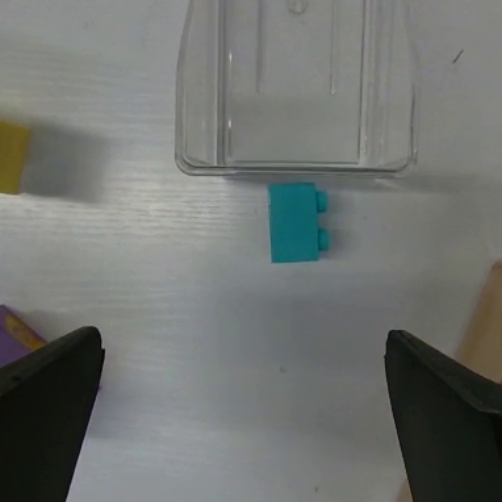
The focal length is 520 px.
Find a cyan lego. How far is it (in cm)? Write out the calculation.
Location: (297, 238)
Edges: (297, 183), (299, 260)
Size in pixels = √((299 - 297)² + (260 - 183)²) = 77 px
True size ≈ 3.1 cm
Depth = focal length · true size / size in pixels = 520 · 3.1 / 77 = 20.9 cm
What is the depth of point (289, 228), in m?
0.21
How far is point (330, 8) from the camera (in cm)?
22.6
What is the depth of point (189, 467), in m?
0.25
